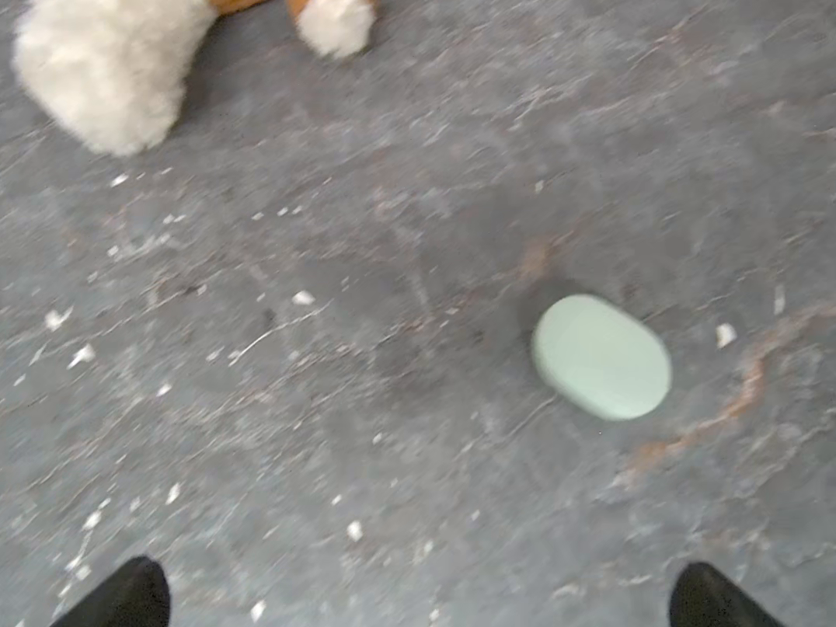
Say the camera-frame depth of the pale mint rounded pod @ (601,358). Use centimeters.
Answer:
~22.8 centimeters
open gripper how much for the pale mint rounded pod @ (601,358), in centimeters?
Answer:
~6.1 centimeters
